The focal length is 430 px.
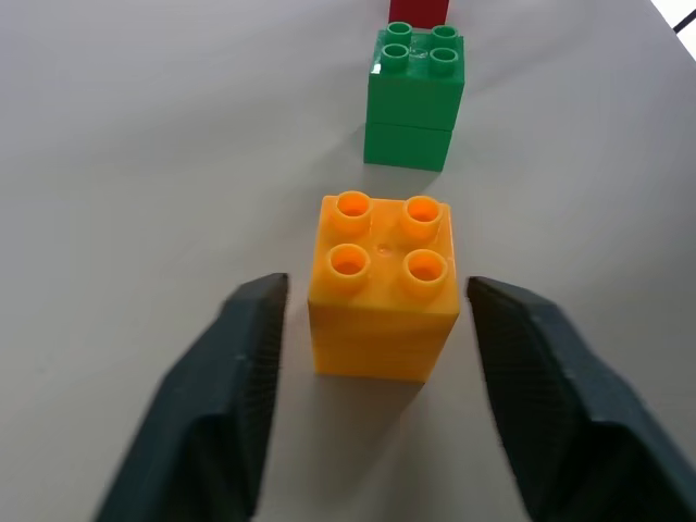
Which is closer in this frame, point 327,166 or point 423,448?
point 423,448

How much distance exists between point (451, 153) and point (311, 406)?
118mm

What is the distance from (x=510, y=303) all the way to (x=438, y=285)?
14 mm

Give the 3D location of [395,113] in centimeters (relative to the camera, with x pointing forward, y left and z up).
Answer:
(15.6, -1.7, 5.4)

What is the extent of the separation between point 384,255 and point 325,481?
2.12 inches

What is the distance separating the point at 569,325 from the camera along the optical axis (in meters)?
0.071

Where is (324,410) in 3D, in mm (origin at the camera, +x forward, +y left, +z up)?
(107, 6, -37)

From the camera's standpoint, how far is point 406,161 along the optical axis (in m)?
0.170

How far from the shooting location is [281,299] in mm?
91

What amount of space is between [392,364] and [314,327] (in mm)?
24

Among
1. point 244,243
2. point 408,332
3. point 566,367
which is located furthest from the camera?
point 244,243

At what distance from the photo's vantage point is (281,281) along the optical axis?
0.093 meters

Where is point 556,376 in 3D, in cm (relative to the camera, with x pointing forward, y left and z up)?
(6.4, -3.1, -1.7)

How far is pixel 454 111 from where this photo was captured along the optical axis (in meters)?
0.151

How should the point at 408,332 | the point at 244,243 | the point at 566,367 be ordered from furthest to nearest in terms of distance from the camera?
the point at 244,243 → the point at 408,332 → the point at 566,367

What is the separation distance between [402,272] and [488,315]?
0.020 metres

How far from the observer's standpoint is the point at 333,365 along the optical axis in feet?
0.361

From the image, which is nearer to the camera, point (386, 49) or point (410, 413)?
point (410, 413)

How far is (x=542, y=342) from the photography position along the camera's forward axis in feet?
0.225

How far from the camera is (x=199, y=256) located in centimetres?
14.1

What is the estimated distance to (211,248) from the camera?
143 mm
